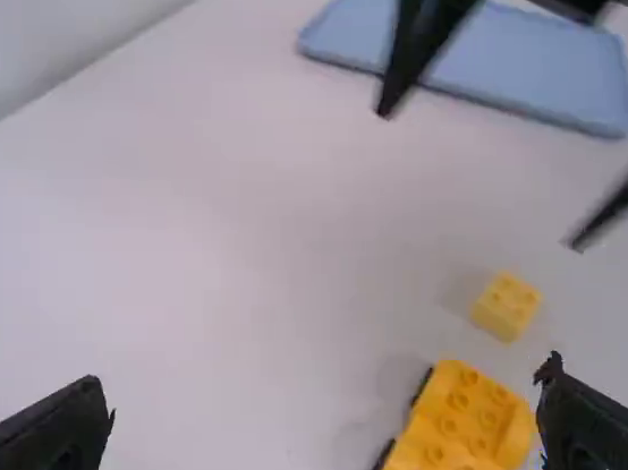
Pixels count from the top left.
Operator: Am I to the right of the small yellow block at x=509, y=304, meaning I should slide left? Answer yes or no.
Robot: No
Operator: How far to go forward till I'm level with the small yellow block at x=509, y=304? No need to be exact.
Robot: 0.16 meters
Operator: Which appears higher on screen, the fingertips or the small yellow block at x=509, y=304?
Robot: The small yellow block at x=509, y=304
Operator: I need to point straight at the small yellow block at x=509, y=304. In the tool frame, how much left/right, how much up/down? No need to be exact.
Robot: 0.12 meters to the right, 0.09 meters down
